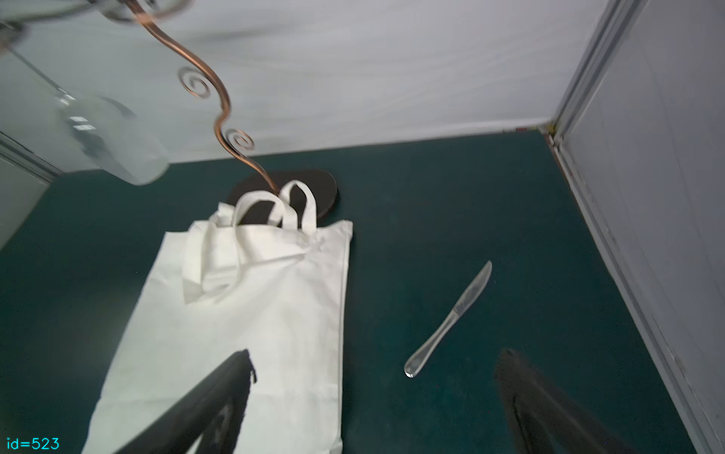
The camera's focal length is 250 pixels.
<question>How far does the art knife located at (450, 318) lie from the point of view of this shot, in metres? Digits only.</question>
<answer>0.355</answer>
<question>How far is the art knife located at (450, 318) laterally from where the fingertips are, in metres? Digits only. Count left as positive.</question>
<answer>-0.113</answer>
